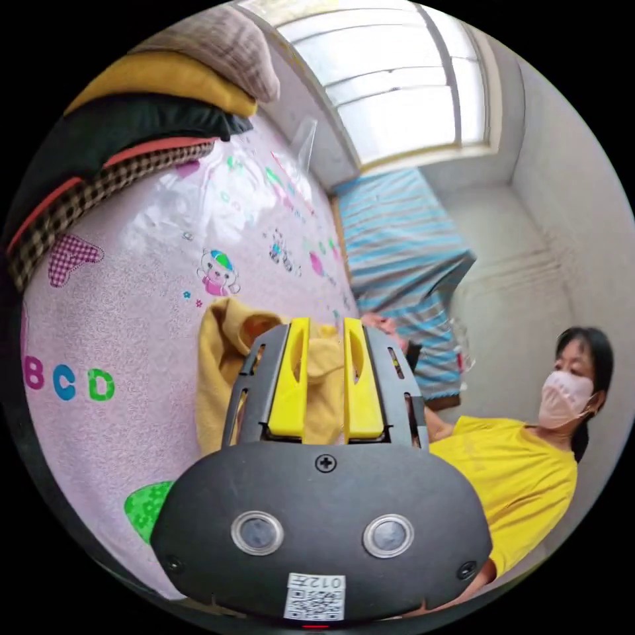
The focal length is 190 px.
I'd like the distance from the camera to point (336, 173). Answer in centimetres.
186.4 cm

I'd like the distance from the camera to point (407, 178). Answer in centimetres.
161.1 cm

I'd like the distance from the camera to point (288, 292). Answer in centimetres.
72.0 cm

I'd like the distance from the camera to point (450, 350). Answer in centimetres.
133.3 cm

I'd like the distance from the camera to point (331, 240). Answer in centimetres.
158.0 cm

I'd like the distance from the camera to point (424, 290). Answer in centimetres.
143.5 cm

